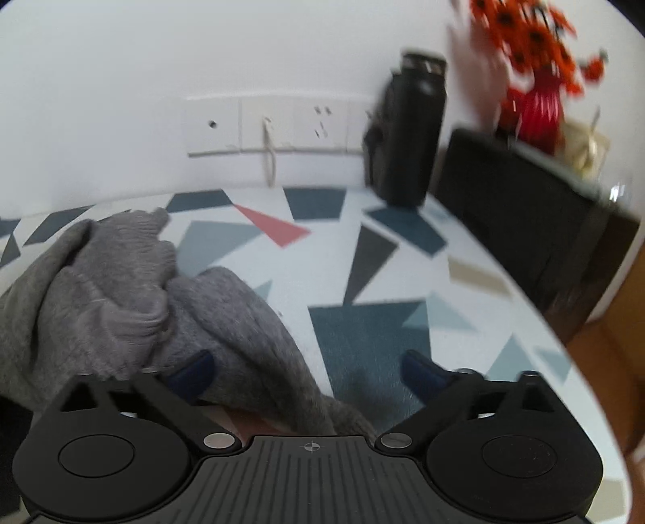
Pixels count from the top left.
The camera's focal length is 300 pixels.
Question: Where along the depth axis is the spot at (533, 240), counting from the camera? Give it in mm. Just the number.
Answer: 303

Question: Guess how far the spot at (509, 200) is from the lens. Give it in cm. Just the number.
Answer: 33.5

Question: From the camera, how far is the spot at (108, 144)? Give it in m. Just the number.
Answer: 0.383

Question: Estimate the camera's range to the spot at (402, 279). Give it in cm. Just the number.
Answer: 31.4

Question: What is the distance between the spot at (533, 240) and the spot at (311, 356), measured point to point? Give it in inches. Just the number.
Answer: 12.3

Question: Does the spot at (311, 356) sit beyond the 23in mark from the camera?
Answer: No

